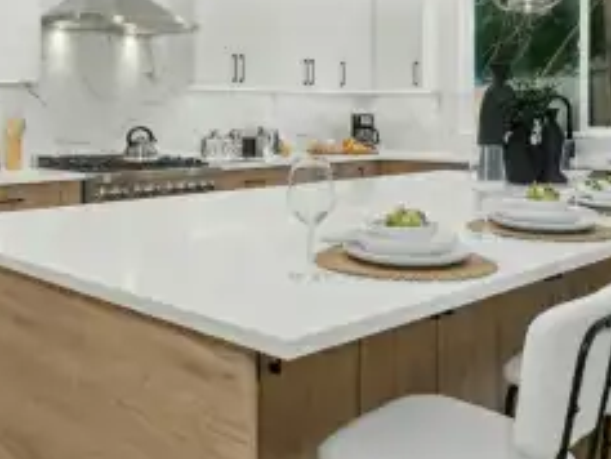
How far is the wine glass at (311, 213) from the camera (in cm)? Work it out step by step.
Edges: (308, 155), (308, 279)
True size ~ 25.4 cm
Size in the image = 279 - 155 = 124 px
Focal length ~ 800 px
Distance = focal length * true size / size in the image = 800 * 25.4 / 124 = 163.9 cm
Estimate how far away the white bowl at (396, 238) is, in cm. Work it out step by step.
Edges: (361, 236), (441, 236)
True size ~ 16.1 cm
Size in the image = 441 - 361 = 80 px
Distance = focal length * true size / size in the image = 800 * 16.1 / 80 = 161.0 cm
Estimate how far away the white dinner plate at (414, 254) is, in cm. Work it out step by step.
Edges: (345, 253), (470, 251)
True size ~ 24.5 cm
Size in the image = sqrt((470 - 345)**2 + (253 - 251)**2) = 125 px
Distance = focal length * true size / size in the image = 800 * 24.5 / 125 = 156.8 cm
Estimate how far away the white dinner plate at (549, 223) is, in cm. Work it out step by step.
Edges: (488, 221), (597, 221)
True size ~ 27.5 cm
Size in the image = 597 - 488 = 109 px
Distance = focal length * true size / size in the image = 800 * 27.5 / 109 = 201.8 cm
